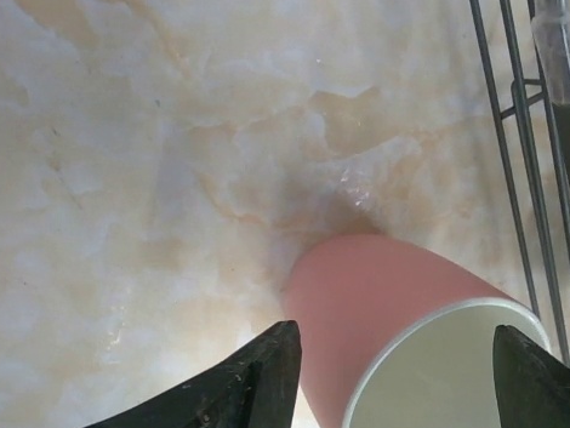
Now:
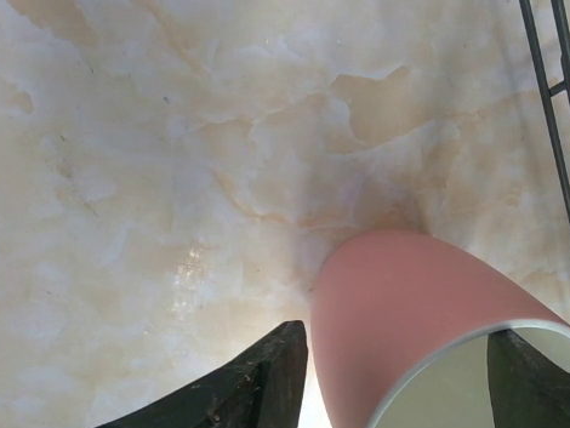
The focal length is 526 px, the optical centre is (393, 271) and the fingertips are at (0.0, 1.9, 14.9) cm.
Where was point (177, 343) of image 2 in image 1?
[150, 339]
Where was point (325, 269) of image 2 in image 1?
[296, 271]
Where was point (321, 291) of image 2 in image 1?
[292, 291]
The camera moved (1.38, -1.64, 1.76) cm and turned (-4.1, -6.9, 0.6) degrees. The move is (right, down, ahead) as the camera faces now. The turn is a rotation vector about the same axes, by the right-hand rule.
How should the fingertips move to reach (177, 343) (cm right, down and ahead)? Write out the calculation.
Same point in image 1: (150, 339)
Lens distortion: small
Corrected for the turn = (150, 339) rotated by (4.1, 6.9, -0.6) degrees = (225, 301)
Parallax in x = 225 - 177 = 48 px
Pixels from centre = 225 - 393 = -168 px
Depth = (focal length * move right - pixels from centre * move ahead) / parallax = (526 * 1.38 - (-168) * 1.76) / 48 = (725.88 - (-295.68)) / 48 = 1021.56 / 48 = 21.3 cm
Right of the camera = (x - centre x) * depth / focal length = (177 - 393) * 21.3 / 526 = -8.7 cm
Down from the camera = (y - centre y) * depth / focal length = (343 - 271) * 21.3 / 526 = 2.9 cm
From the fingertips = (right, down, depth) - fingertips = (-8.7, 2.9, 21.3) - (0.0, 1.9, 14.9) = (-8.7, 1.0, 6.4) cm
Is that point where the fingertips would close? no
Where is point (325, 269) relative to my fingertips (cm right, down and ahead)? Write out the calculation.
Same point in image 1: (296, 271)
Lens distortion: small
Corrected for the turn = (296, 271) rotated by (4.1, 6.9, -0.6) degrees = (360, 234)
Parallax in x = 360 - 325 = 35 px
Pixels from centre = 360 - 393 = -33 px
Depth = (focal length * move right - pixels from centre * move ahead) / parallax = (526 * 1.38 - (-33) * 1.76) / 35 = (725.88 - (-58.08)) / 35 = 783.96 / 35 = 22.4 cm
Right of the camera = (x - centre x) * depth / focal length = (325 - 393) * 22.4 / 526 = -2.9 cm
Down from the camera = (y - centre y) * depth / focal length = (269 - 271) * 22.4 / 526 = -0.1 cm
From the fingertips = (right, down, depth) - fingertips = (-2.9, -0.1, 22.4) - (0.0, 1.9, 14.9) = (-2.9, -2.0, 7.5) cm
Is that point where the fingertips would close? no
